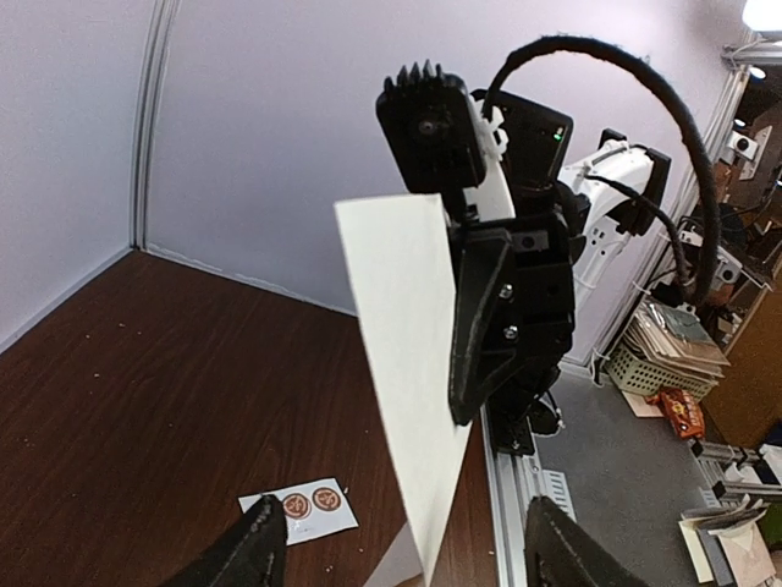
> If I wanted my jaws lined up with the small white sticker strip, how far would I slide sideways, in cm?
About 9.7cm left, I think.
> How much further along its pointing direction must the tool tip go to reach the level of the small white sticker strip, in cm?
It's 21.4cm.
